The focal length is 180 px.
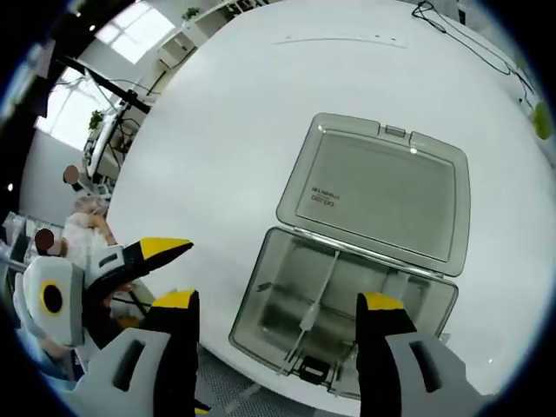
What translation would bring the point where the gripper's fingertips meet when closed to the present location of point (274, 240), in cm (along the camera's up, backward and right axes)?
(4.0, -1.7, -0.7)

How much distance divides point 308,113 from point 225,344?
30.5cm

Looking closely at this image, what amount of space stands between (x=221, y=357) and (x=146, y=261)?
16.2 centimetres

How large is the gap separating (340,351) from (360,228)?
0.397ft

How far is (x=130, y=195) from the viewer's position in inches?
13.74

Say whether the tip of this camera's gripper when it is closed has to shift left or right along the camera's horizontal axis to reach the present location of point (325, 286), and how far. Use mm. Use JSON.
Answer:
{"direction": "right", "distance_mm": 39}

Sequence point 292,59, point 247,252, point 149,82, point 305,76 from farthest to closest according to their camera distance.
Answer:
point 149,82
point 292,59
point 305,76
point 247,252

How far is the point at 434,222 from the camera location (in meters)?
0.108

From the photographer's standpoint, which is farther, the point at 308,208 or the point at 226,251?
the point at 226,251

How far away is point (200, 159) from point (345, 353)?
0.312m

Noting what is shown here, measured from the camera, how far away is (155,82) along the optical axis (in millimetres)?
2699

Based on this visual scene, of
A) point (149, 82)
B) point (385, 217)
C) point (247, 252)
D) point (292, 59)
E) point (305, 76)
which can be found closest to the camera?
point (385, 217)

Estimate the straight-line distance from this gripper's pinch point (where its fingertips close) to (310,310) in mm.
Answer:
49

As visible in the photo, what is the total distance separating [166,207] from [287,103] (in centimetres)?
24.8

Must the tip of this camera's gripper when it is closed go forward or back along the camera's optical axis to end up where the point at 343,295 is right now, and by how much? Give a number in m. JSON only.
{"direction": "forward", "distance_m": 0.021}

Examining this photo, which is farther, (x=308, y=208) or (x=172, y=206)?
(x=172, y=206)

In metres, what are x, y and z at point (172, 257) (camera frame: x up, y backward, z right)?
(-0.039, -0.139, -0.093)

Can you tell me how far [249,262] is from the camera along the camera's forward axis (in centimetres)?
18.9

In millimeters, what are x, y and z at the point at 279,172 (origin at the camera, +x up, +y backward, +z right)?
(44, -200, 1)

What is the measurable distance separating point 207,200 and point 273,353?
205mm

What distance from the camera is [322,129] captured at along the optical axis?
160mm

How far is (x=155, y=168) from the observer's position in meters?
0.315

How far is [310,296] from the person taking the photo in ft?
0.517

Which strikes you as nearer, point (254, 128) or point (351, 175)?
point (351, 175)

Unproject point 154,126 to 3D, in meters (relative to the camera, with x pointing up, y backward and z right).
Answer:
(0.240, -0.385, -0.347)

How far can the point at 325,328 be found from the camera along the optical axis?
0.144 m

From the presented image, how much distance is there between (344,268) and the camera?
0.152 m
